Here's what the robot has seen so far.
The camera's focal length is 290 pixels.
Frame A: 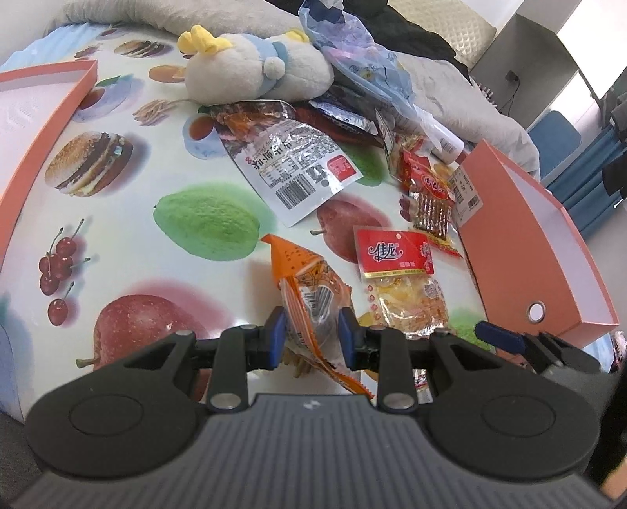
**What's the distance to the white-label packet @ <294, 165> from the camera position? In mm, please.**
About 286 millimetres

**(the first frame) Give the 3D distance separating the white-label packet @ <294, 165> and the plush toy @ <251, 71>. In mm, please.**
About 128 millimetres

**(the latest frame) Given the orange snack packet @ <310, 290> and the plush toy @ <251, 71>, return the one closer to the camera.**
The orange snack packet

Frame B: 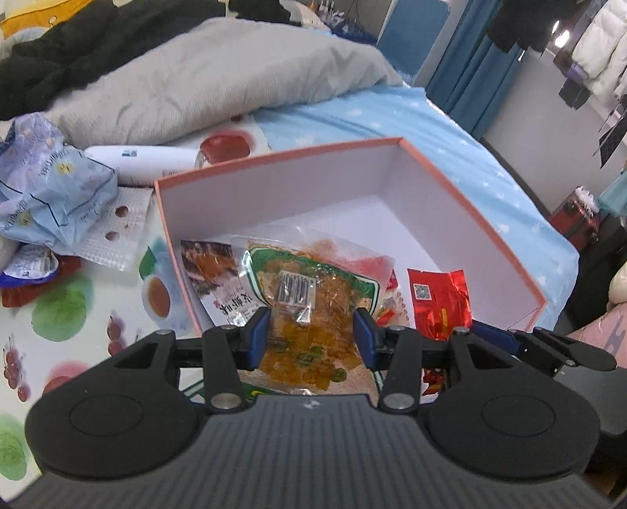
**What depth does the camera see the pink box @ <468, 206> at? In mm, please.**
About 334 millimetres

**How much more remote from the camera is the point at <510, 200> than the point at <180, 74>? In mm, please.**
About 147 millimetres

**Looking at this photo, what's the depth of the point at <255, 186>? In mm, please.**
About 329 millimetres

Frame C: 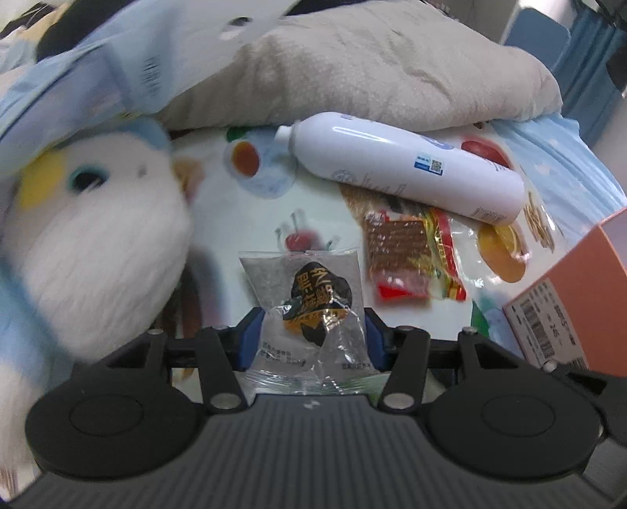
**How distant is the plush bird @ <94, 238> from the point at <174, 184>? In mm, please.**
About 64 millimetres

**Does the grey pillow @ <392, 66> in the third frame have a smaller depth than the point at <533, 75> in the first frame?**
Yes

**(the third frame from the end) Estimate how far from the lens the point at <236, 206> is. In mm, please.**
About 261 millimetres

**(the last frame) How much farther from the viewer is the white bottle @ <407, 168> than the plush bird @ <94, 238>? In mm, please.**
About 135 millimetres

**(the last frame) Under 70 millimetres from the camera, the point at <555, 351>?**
No

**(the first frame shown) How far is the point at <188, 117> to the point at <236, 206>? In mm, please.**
About 149 millimetres

